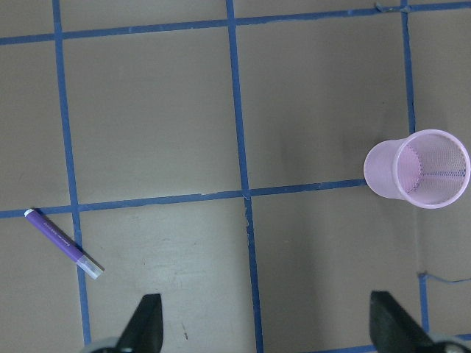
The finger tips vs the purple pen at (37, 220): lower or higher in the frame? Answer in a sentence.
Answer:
The finger tips are lower in the frame.
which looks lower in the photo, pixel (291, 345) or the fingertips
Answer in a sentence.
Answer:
Pixel (291, 345) is lower in the photo.
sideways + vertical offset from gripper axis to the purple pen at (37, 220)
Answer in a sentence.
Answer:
The alignment correction needed for the purple pen at (37, 220) in the gripper's own frame is 11.4 in left and 1.4 in down.
